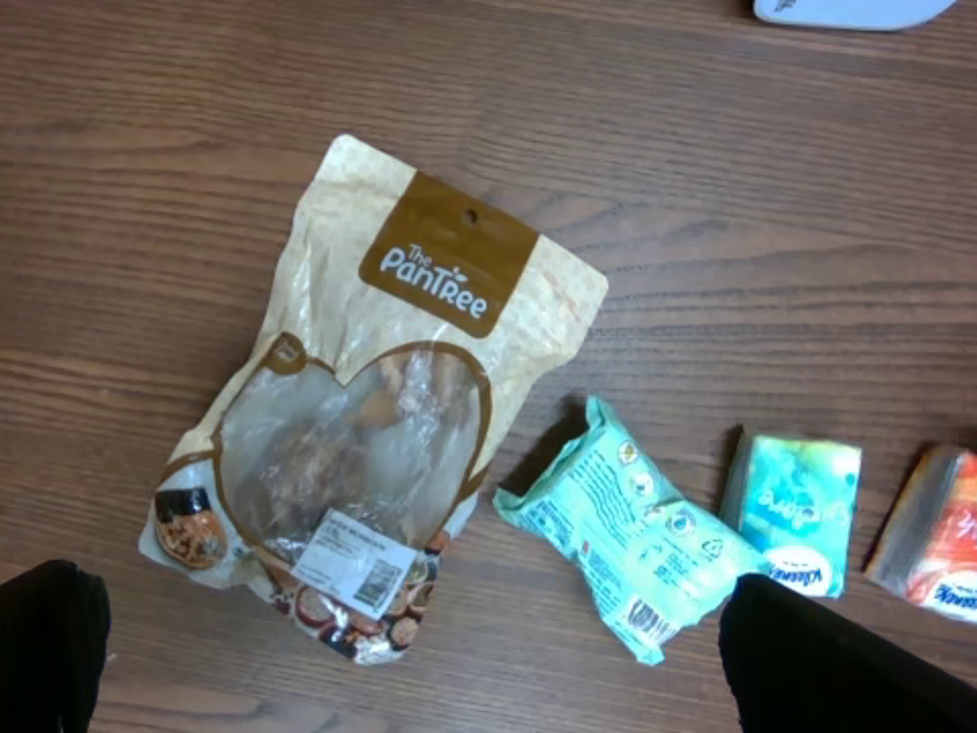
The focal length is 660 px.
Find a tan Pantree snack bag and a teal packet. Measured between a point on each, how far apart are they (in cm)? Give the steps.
Tan Pantree snack bag: pixel (434, 304), depth: about 30.6 cm
Teal packet: pixel (660, 558), depth: about 31.1 cm
Difference across the image: about 16.0 cm
Depth difference = 31.1 - 30.6 = 0.5 cm
Straight-line distance = sqrt(difference across the image^2 + depth difference^2) = sqrt(16.0^2 + 0.5^2) = 16.0 cm
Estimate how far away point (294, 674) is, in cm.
34.5
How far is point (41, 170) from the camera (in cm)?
34.4
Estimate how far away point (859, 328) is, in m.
0.33
